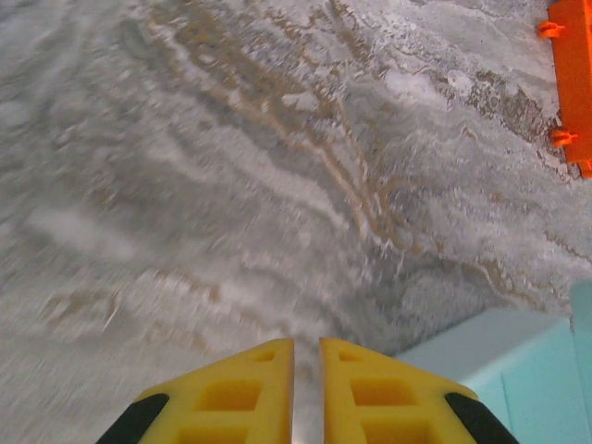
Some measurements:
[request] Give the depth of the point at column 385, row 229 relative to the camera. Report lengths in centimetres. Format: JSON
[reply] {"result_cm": 17.0}
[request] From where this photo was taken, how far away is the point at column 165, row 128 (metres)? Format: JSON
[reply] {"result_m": 0.133}
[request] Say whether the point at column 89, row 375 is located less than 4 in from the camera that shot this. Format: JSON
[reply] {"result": false}
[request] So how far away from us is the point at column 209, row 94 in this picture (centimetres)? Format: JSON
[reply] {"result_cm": 14.0}
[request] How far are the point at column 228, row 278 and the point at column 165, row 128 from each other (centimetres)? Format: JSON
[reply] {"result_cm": 6.1}
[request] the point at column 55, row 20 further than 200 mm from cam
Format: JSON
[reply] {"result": false}
